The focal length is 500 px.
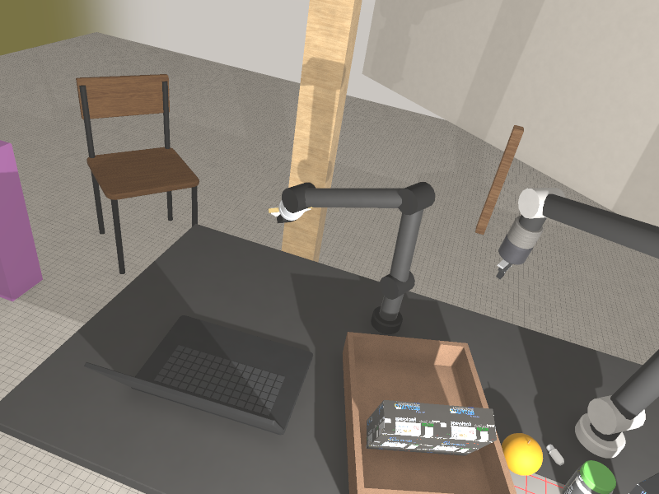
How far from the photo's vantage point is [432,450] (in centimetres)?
103.2

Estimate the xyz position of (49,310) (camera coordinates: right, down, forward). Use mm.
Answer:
(-1256, 286, 2252)

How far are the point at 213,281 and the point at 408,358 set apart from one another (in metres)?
0.572

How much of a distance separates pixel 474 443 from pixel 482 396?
16.6 centimetres

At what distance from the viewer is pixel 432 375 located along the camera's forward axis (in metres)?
1.233

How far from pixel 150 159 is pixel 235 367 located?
174.7 cm

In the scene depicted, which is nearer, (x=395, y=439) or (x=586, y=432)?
(x=395, y=439)

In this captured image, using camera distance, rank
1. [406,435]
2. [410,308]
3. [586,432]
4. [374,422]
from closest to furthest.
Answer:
[406,435] → [374,422] → [586,432] → [410,308]

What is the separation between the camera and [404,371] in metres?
1.228

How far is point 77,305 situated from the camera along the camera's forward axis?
230.6cm

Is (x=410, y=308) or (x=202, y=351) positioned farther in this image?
(x=410, y=308)

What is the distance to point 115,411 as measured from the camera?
103.0 centimetres

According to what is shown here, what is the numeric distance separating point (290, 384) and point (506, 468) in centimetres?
47.4

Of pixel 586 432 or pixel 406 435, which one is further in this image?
pixel 586 432

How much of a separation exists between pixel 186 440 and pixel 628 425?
91.9 centimetres

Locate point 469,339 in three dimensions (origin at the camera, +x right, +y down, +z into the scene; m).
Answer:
(0.380, 0.251, 1.362)

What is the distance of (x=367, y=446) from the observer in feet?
3.373

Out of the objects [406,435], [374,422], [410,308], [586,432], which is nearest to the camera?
[406,435]

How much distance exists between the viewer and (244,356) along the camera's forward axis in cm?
118.1

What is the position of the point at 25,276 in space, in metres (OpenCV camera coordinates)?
(-1.382, 0.133, 2.290)

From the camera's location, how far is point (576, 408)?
1.217 m

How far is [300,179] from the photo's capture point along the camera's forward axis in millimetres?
2321

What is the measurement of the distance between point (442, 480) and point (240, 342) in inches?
21.38
